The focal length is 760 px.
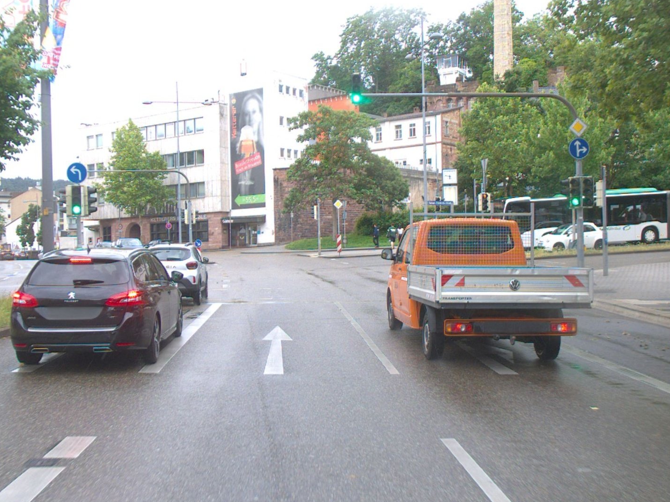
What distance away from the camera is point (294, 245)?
63.6 m

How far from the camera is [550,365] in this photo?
30.9 ft

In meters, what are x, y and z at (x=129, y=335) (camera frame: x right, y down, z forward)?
(-2.40, 0.94, 8.80)

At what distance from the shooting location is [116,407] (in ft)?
24.5

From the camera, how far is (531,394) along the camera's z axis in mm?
8478

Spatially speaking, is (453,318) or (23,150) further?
(23,150)

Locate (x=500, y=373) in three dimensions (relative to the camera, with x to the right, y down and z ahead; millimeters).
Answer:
(2019, 1424, 9374)

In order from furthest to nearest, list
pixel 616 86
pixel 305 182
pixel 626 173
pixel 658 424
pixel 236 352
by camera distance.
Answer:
pixel 305 182, pixel 626 173, pixel 616 86, pixel 236 352, pixel 658 424

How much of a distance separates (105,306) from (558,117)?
33024mm

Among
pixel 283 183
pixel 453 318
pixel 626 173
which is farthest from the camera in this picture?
pixel 283 183

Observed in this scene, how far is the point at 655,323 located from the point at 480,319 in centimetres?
614

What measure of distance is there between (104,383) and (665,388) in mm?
6308

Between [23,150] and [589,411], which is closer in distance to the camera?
[589,411]

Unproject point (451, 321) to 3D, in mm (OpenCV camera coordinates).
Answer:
(1496, 863, 9814)

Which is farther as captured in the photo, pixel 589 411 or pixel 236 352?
pixel 236 352

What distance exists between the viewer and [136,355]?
9.20 meters

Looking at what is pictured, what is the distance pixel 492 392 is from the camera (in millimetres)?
8689

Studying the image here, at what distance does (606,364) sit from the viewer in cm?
969

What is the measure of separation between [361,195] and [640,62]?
4511cm

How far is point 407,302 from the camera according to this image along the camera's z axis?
12329 millimetres

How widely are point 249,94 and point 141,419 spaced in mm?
74500

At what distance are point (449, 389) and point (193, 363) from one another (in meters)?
3.27

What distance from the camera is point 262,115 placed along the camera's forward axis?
3068 inches
